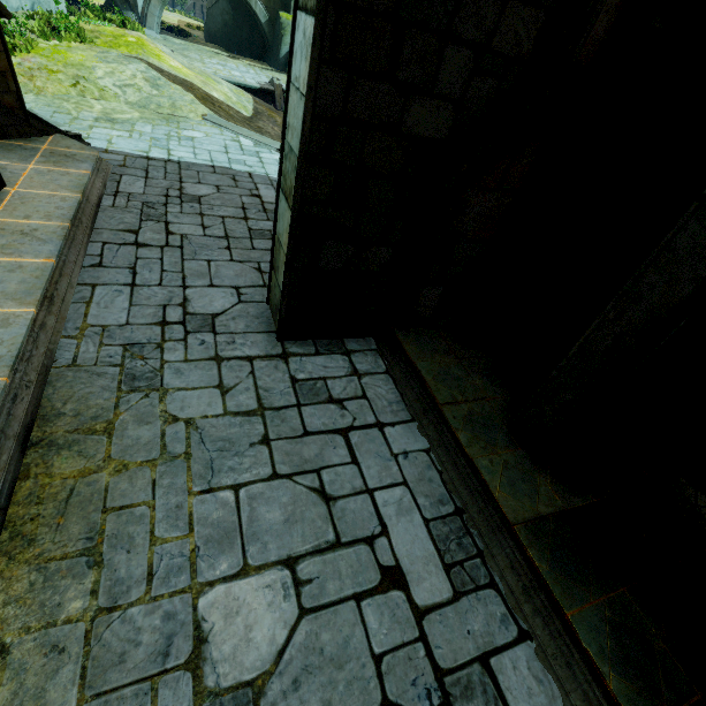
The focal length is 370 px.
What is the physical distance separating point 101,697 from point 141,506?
4.31 feet

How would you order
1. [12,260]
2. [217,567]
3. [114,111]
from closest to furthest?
[217,567]
[12,260]
[114,111]

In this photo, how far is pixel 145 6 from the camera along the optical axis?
23.3 metres

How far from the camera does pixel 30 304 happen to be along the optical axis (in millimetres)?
4447

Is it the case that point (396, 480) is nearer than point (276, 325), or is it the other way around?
point (396, 480)

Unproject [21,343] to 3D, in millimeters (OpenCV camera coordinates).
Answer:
(-3612, -95, 4018)

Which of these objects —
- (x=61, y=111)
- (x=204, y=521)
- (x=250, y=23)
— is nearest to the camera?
(x=204, y=521)

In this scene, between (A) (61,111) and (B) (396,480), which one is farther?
(A) (61,111)

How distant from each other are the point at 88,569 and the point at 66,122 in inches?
460

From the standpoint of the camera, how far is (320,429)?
4.44 meters

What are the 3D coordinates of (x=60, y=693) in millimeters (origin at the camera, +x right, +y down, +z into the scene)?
(-1936, 2257, 2405)

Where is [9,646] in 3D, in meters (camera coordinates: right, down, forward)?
(-2.36, 2.02, 2.51)

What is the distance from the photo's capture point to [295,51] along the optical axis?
3847mm

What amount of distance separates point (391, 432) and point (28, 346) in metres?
4.30

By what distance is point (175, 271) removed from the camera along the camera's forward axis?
6.12 metres

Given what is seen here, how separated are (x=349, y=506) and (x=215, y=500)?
4.36 feet

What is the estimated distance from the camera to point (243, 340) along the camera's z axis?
208 inches

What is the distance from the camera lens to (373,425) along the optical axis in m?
4.67

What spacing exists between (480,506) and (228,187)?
8896mm

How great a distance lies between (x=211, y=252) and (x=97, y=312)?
234 centimetres

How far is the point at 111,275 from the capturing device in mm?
5652

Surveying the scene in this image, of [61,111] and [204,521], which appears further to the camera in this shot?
[61,111]

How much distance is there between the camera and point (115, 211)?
7.05 metres
